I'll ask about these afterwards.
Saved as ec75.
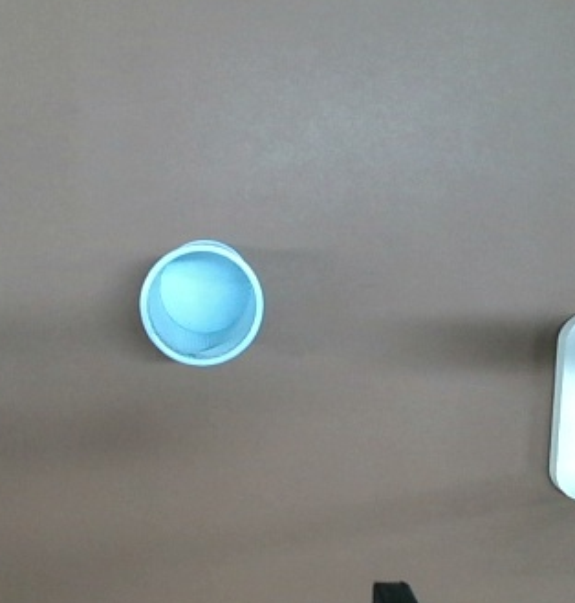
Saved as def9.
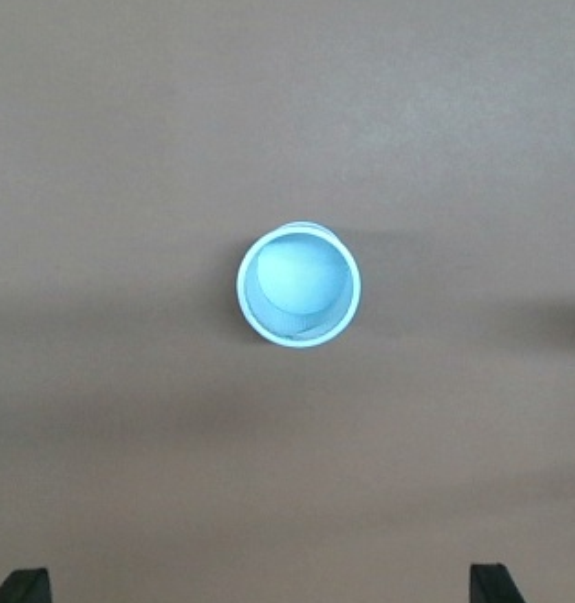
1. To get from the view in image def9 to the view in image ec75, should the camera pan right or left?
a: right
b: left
a
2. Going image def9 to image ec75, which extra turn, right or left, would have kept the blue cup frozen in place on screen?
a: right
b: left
b
